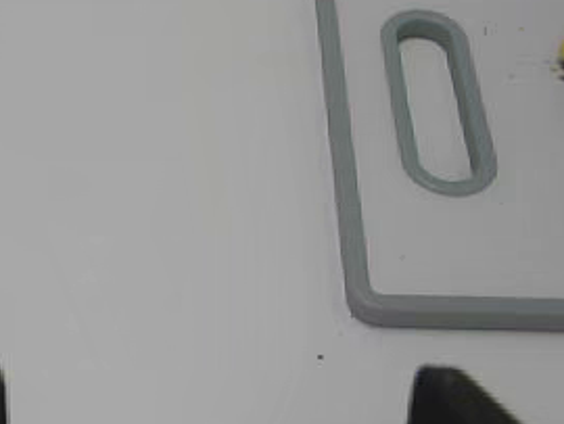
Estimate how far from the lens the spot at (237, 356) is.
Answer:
In this image, the depth of the spot at (237, 356) is roughly 0.381 meters.
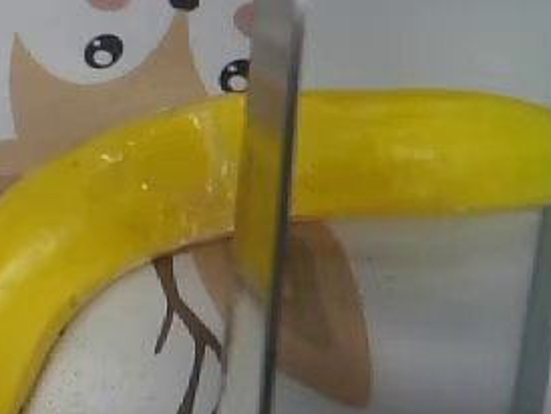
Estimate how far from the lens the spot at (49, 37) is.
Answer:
In this image, the depth of the spot at (49, 37) is roughly 0.272 meters.
